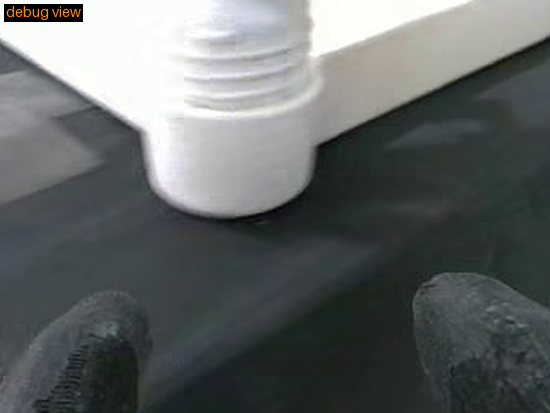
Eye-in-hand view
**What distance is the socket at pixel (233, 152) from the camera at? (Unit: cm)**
18.3

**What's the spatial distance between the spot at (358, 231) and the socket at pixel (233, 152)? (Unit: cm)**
4.3

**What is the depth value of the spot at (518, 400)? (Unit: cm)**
6.9

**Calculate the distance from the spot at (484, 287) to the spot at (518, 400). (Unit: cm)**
2.1

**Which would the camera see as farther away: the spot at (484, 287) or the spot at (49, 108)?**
spot at (49, 108)

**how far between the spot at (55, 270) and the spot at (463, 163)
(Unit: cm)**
13.7

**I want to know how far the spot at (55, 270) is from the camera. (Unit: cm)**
17.6

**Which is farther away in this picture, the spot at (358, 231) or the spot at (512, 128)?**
spot at (512, 128)

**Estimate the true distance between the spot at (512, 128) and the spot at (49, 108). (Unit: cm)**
17.8

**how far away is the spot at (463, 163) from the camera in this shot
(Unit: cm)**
22.3

